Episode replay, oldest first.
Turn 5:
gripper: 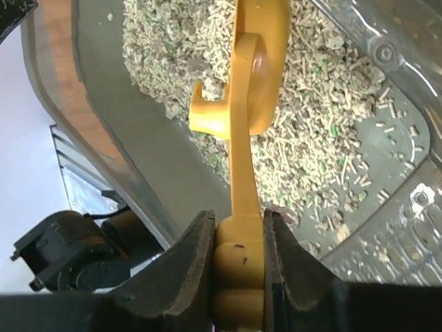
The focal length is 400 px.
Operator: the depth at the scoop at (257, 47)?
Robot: around 193 mm
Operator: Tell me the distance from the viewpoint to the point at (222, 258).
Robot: around 115 mm
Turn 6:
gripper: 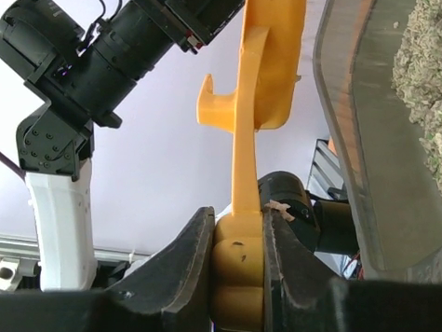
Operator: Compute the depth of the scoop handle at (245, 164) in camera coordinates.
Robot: around 155 mm
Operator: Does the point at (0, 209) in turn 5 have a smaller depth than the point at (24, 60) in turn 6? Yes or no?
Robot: no
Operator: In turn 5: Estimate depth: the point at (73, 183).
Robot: around 682 mm
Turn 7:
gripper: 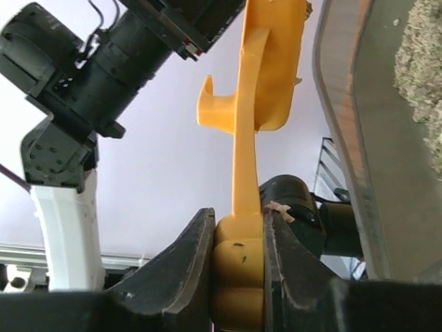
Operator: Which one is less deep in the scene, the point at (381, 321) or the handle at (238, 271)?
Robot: the point at (381, 321)
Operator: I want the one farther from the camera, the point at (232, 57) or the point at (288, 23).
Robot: the point at (232, 57)
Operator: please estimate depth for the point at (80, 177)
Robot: around 421 mm
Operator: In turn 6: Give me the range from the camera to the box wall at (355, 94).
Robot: around 417 mm
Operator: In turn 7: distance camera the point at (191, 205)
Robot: around 802 mm
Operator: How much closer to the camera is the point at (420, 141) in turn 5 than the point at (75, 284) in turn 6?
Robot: 273 mm
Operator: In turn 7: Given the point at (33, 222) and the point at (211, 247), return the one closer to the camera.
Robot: the point at (211, 247)
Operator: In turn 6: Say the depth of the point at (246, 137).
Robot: around 168 mm
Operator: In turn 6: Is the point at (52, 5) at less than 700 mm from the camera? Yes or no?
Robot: yes
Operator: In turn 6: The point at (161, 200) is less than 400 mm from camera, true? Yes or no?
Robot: no
